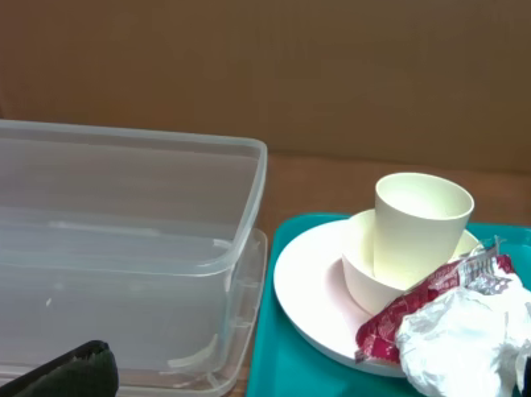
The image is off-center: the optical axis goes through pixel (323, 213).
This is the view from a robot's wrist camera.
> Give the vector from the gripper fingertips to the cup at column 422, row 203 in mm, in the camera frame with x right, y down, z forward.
[82, -42, 255]
